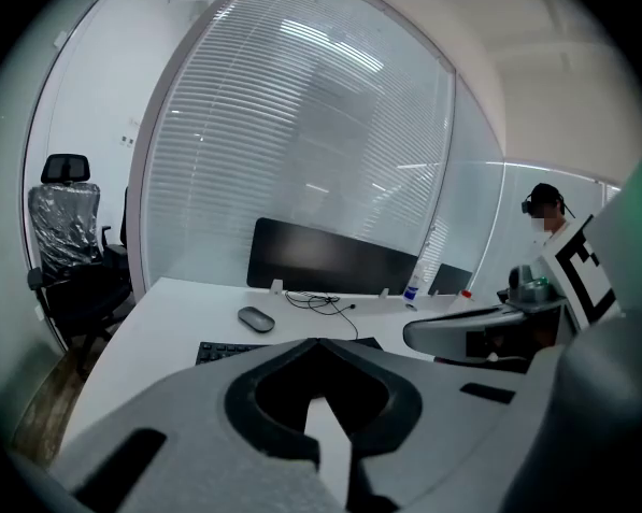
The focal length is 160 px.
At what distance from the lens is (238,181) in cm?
43.7

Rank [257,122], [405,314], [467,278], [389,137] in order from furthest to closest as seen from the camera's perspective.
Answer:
[467,278] → [405,314] → [389,137] → [257,122]

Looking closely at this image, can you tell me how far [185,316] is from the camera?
31.7 centimetres

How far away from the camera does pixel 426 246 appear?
0.83 meters

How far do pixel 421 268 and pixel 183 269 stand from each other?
3.504ft

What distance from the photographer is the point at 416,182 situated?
27.05 inches

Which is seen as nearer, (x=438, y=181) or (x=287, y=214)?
(x=287, y=214)

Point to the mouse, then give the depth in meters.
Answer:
[255,319], 0.383 meters

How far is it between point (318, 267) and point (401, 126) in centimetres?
71.5

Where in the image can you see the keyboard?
(229,353)

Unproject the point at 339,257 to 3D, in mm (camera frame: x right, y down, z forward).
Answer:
(69, 4, 606)

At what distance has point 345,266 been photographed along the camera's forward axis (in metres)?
0.63

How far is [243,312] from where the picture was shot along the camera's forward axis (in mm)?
394

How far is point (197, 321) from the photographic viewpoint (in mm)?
322

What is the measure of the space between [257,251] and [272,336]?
0.26m

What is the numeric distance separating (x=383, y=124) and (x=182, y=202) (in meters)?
0.79

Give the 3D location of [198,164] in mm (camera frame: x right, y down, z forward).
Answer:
(-360, -277, 374)

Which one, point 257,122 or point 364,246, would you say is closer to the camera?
point 257,122

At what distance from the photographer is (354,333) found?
466 mm
